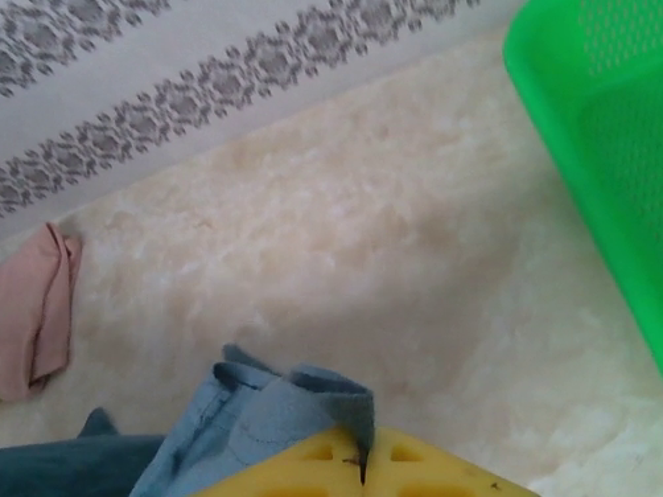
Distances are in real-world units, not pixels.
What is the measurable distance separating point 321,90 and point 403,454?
547 millimetres

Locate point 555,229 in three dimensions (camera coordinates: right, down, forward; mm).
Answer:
(174, -15, 394)

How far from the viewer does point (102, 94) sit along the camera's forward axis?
0.58m

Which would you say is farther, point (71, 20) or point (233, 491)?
point (71, 20)

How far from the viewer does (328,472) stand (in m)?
0.07

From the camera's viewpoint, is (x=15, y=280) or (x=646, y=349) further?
(x=15, y=280)

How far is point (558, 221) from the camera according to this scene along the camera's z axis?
0.40m

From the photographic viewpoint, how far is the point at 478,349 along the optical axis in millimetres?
380

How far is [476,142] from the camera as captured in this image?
1.534 ft

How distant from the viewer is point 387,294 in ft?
1.44

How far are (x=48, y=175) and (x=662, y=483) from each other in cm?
72.2

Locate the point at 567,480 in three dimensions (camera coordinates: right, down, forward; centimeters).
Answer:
(14.9, 14.6, 31.4)

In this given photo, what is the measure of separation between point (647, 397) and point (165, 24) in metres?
0.52

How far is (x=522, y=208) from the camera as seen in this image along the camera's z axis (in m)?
0.41

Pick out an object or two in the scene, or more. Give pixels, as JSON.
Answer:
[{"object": "blue hem", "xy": [297, 414]}]

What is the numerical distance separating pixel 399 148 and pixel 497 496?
18.24 inches

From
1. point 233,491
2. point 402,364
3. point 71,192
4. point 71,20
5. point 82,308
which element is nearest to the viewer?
point 233,491

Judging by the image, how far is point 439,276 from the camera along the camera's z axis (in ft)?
1.39
